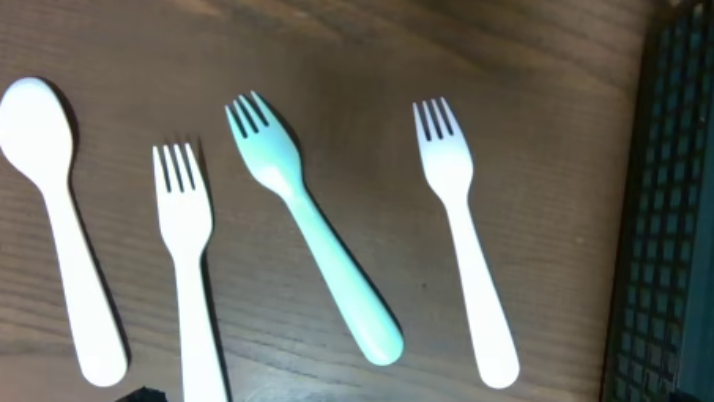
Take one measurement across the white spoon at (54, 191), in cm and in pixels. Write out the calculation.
True size: about 15.8 cm
Opposite edges: (15, 82), (122, 377)
Apparent size = sqrt((122 - 15)^2 + (377 - 82)^2) = 314 px
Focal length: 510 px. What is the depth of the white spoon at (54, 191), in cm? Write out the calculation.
Depth = focal length * true size / apparent size = 510 * 15.8 / 314 = 25.7 cm
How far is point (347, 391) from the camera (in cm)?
27.3
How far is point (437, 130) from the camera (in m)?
0.27
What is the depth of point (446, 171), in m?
0.27
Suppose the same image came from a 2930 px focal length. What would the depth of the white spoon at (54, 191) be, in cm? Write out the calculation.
Depth = focal length * true size / apparent size = 2930 * 15.8 / 314 = 147.4 cm
